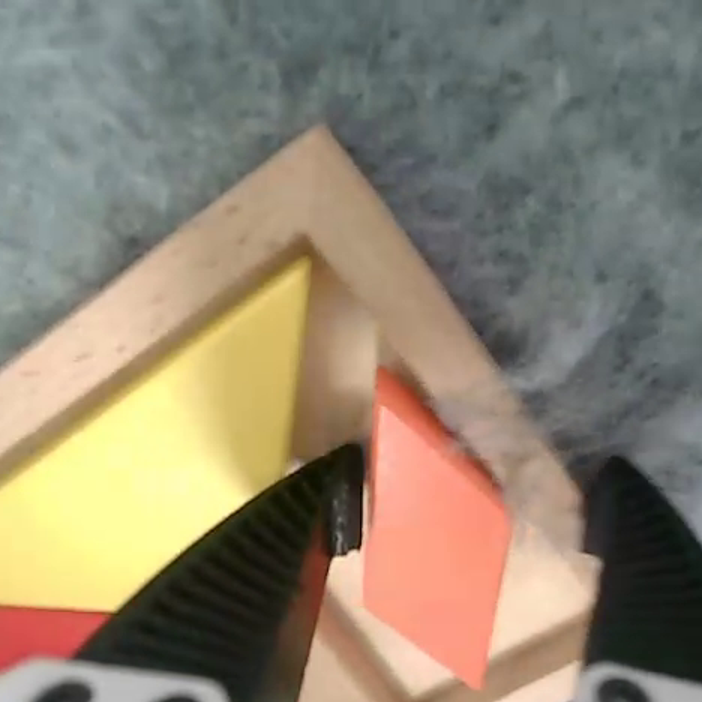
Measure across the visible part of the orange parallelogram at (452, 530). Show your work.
True size ≈ 2.5 cm
Edges: (368, 523), (510, 535)
Size in pixels = sqrt((510 - 368)^2 + (535 - 523)^2) = 143 px
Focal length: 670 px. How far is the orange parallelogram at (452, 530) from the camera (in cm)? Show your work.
Distance = focal length * true size / size in pixels = 670 * 2.5 / 143 = 11.7 cm
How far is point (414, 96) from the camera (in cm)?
9.2
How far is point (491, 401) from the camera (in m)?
0.107
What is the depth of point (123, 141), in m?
0.093
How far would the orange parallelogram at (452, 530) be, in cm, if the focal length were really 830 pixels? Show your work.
Distance = focal length * true size / size in pixels = 830 * 2.5 / 143 = 14.5 cm
